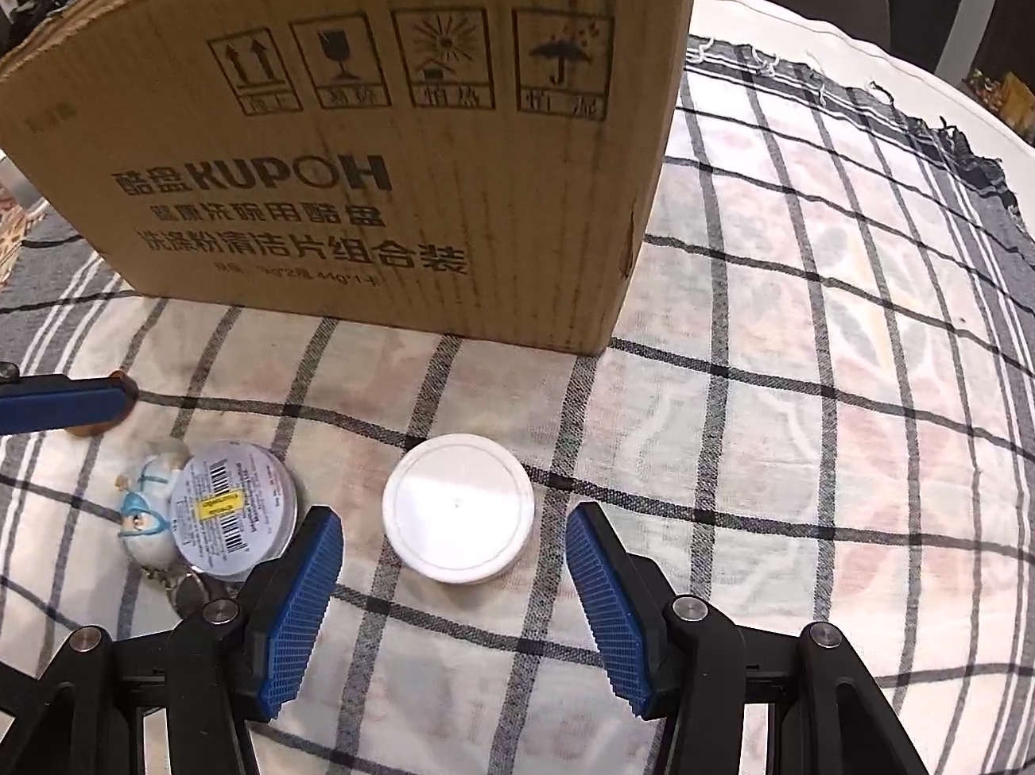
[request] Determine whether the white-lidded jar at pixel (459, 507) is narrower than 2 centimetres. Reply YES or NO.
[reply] NO
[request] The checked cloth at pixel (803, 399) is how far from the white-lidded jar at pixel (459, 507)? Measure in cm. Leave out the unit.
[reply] 14.5
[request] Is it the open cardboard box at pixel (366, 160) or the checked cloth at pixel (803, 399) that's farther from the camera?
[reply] checked cloth
